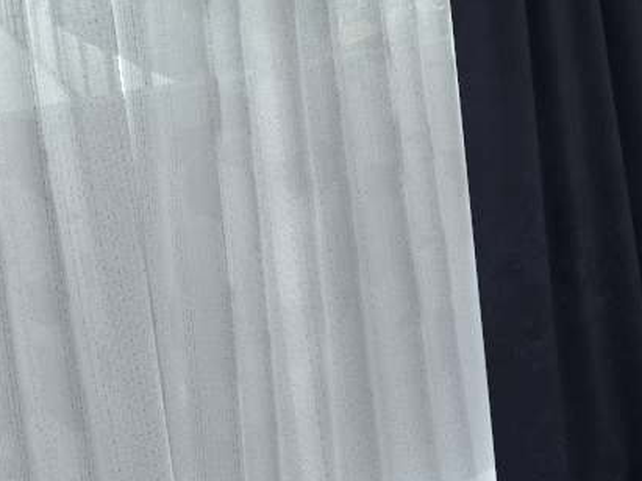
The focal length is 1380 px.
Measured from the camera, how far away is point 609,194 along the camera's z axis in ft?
12.1

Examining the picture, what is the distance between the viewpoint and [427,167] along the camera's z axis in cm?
334

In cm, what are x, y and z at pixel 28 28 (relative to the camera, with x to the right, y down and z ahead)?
(-56, -40, 265)

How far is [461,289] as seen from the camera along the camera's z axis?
11.4 feet

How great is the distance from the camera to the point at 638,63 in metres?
3.70

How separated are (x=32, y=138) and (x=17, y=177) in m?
0.09

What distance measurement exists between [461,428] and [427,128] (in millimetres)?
735

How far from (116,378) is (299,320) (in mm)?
450

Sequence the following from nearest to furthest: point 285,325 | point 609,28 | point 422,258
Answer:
point 285,325 → point 422,258 → point 609,28

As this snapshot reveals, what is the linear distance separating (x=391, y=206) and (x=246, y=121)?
0.45 meters

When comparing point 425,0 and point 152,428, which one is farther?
point 425,0

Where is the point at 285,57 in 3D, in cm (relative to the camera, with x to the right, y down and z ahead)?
(-8, -40, 303)

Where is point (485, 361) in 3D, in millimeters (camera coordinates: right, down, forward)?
(410, 297, 3519)

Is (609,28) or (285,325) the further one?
(609,28)

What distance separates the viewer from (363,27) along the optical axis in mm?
3176

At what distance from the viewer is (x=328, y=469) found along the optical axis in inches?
125

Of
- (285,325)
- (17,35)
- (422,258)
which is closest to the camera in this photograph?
(17,35)

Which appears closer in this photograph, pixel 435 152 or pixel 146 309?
pixel 146 309

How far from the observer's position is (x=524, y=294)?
3526mm

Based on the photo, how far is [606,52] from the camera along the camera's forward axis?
142 inches

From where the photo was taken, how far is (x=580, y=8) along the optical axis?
141 inches

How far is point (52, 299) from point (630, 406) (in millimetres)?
1769

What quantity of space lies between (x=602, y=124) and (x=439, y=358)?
772 millimetres
